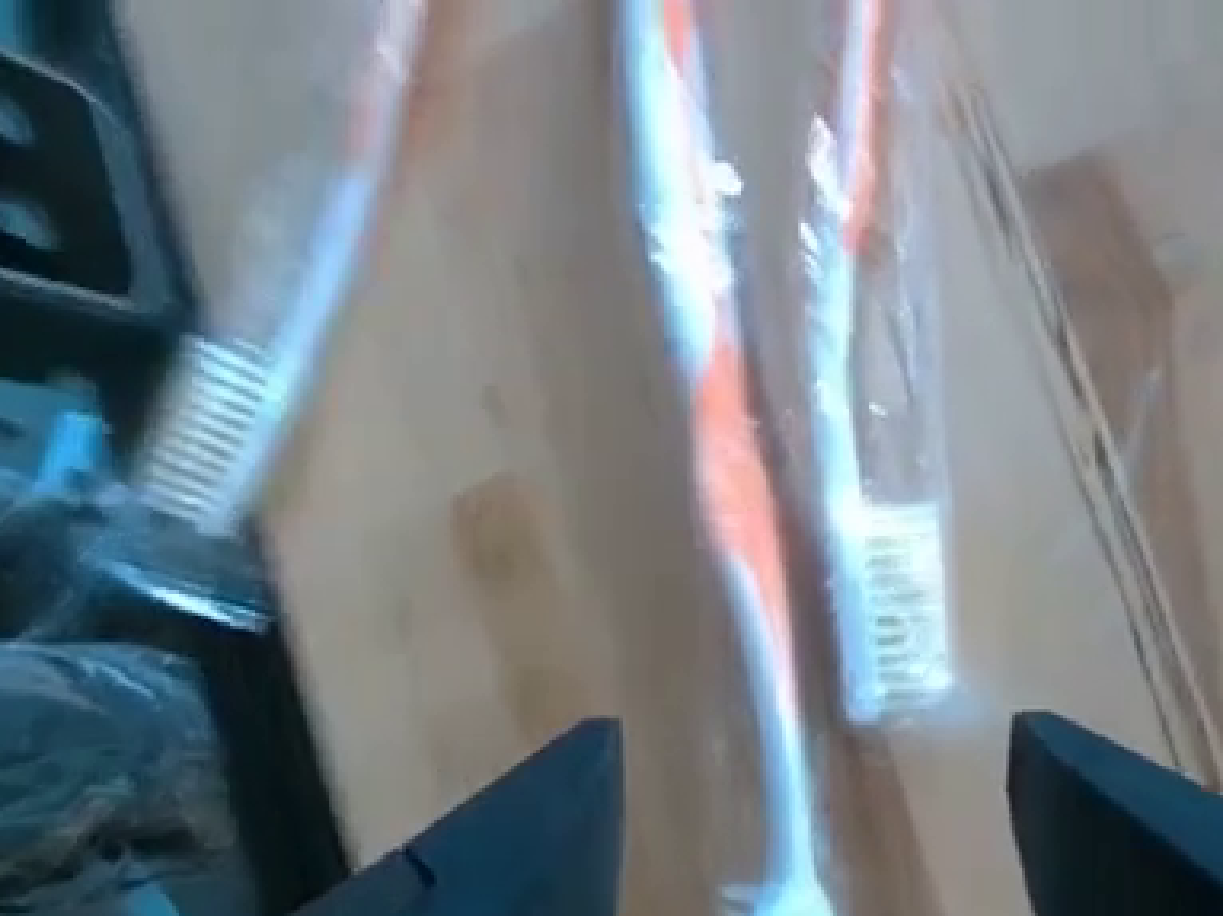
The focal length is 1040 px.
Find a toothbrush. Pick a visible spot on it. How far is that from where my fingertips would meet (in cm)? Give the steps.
Where the fingertips would meet: pixel (836, 748), depth ≈ 10.9 cm
Toothbrush: pixel (866, 403), depth ≈ 15.0 cm
Ahead = object depth − fingertip depth = 15.0 − 10.9 = 4.1 cm
Right of the fingertips ≈ 0.8 cm
Down from the fingertips ≈ -4.3 cm
Total distance = √(ahead² + right² + down²) = √(4.1² + 0.8² + (-4.3)²) = 6.0 cm
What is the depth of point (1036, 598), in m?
0.145
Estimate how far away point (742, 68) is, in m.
0.157
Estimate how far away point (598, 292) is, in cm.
16.3
